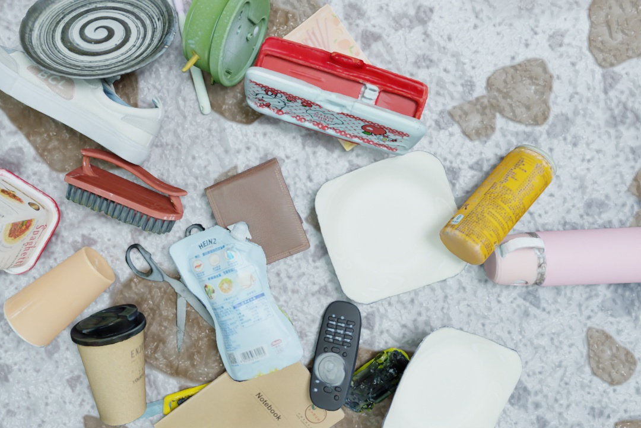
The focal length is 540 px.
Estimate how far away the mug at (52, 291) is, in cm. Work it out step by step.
Edge pixels: (14, 331), (109, 265)
Actual size ≈ 14.8 cm
Apparent size = √((109 - 14)² + (331 - 265)²) = 116 px
Depth = focal length × actual size / apparent size = 540 × 14.8 / 116 = 68.9 cm
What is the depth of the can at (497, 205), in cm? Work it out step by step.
Edge pixels: (542, 151), (455, 255)
Actual size ≈ 15.6 cm
Apparent size = √((542 - 455)² + (255 - 151)²) = 136 px
Depth = focal length × actual size / apparent size = 540 × 15.6 / 136 = 61.9 cm
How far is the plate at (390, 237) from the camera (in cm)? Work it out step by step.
Edge pixels: (326, 248), (457, 206)
Actual size ≈ 16.9 cm
Apparent size = √((457 - 326)² + (248 - 206)²) = 138 px
Depth = focal length × actual size / apparent size = 540 × 16.9 / 138 = 66.1 cm
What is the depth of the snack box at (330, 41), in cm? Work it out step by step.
Edge pixels: (293, 28), (355, 145)
Actual size ≈ 16.0 cm
Apparent size = √((355 - 293)² + (145 - 28)²) = 132 px
Depth = focal length × actual size / apparent size = 540 × 16.0 / 132 = 65.5 cm
